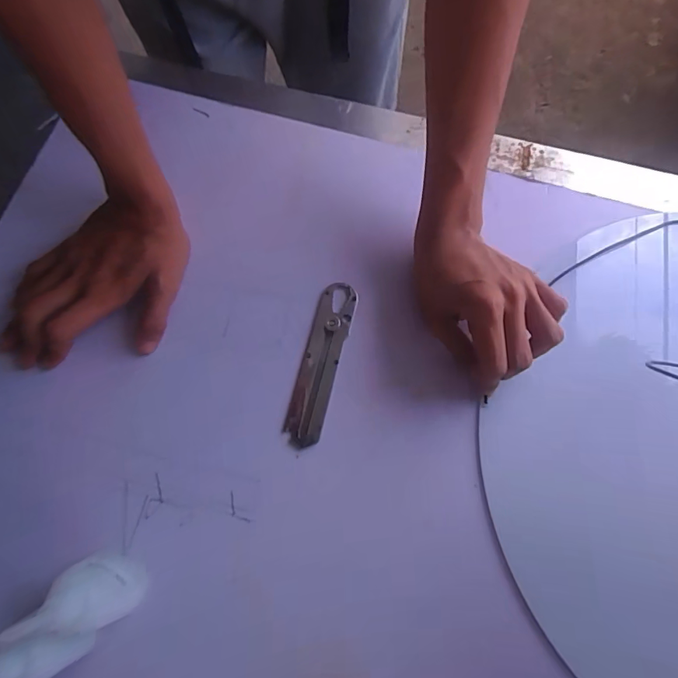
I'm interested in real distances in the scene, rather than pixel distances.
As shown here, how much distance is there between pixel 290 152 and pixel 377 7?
0.275 metres

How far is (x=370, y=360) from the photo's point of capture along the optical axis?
34.5 centimetres

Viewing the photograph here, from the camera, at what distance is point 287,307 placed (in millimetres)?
356

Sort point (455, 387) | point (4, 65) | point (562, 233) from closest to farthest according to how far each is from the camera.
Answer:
point (455, 387) → point (562, 233) → point (4, 65)

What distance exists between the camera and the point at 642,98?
60.53 inches

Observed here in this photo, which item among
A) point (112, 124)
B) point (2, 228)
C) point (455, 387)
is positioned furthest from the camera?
point (2, 228)

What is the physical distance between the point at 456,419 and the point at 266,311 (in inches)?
6.80

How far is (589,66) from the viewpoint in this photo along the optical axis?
1.541 m

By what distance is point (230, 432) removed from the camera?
324 mm

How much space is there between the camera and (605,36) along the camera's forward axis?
5.200ft

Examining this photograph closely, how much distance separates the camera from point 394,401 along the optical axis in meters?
0.341

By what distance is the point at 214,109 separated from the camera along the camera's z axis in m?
0.407

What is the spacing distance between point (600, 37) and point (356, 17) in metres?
1.594

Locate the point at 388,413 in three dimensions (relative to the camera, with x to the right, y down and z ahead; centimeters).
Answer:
(3.9, 5.8, 34.0)

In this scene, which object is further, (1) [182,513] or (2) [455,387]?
(2) [455,387]

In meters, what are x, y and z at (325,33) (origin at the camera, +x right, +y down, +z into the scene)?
(-0.015, -0.356, 0.506)

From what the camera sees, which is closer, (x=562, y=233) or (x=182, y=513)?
(x=182, y=513)

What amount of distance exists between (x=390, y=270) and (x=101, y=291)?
0.221m

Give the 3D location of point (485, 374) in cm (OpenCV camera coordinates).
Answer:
(10.4, 2.5, 31.0)

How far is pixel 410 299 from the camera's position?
352 mm

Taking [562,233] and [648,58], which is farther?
[648,58]

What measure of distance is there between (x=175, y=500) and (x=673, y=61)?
2119mm

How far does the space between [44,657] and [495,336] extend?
0.320 metres
